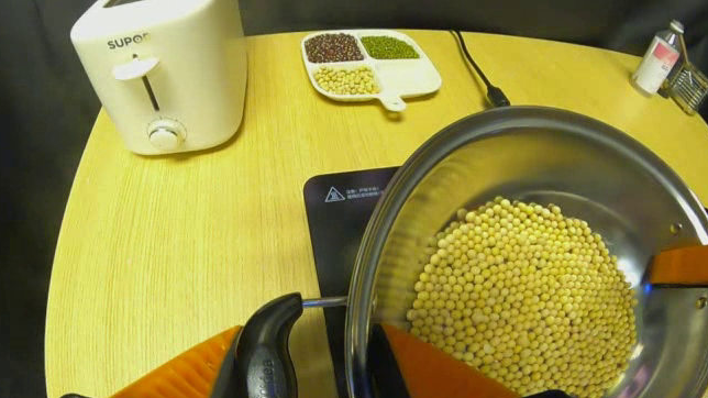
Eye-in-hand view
Depth estimate for point (261, 168), please. Reply in plain English.
From the lens, point (261, 168) is about 291 mm away.
Please tell me whether point (264, 387) or the cooktop at (336, 220) is farther from the camera. Reply in plain English.
Seen from the camera, of point (264, 387) and the cooktop at (336, 220) the further one is the cooktop at (336, 220).
Depth of point (137, 284) from the viewer? Reply in plain English.
The distance between the lens and point (137, 284) is 215 mm.
Quick check: how far is the cooktop at (336, 220) from point (273, 227)? Reply in plain English.
Going straight from the cooktop at (336, 220) to point (273, 227) covers 63 mm.
